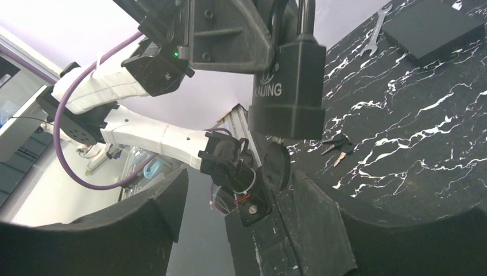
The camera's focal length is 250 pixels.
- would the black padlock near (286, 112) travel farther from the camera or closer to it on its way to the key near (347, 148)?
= farther
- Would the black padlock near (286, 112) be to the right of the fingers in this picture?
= yep
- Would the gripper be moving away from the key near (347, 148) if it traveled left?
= yep
